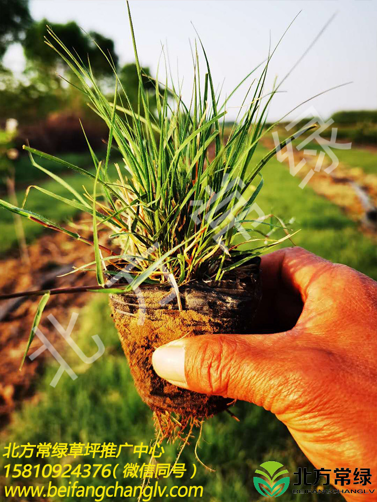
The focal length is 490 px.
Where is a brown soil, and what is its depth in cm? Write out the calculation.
Position in the image: (177, 327)
Opposite edges: (135, 385), (257, 269)
Apparent size = √((257 - 135)² + (385 - 269)²) = 168 px
Physical size ≈ 7.0 cm
Distance from the camera = focal length · physical size / apparent size = 490 · 7.0 / 168 = 20.4 cm
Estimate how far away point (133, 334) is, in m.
0.205
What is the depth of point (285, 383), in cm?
18.7
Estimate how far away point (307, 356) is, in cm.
18.9
